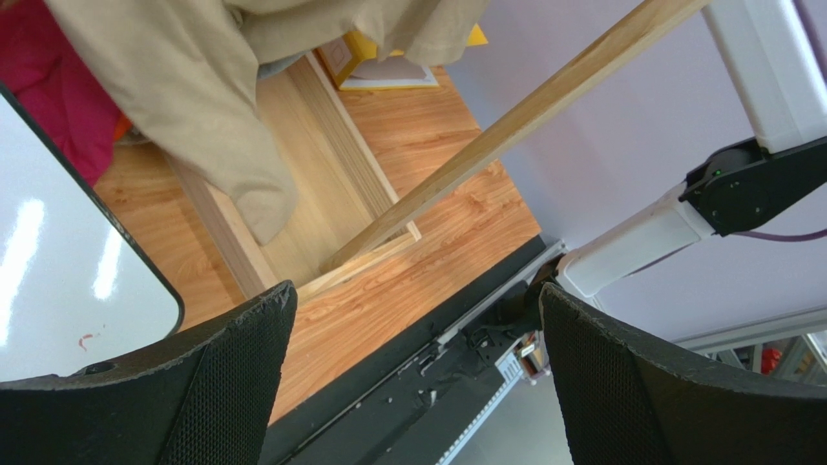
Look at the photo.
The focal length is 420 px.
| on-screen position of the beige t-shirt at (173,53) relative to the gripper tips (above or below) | above |
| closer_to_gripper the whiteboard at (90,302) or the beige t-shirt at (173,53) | whiteboard |
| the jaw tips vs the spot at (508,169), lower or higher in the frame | lower |
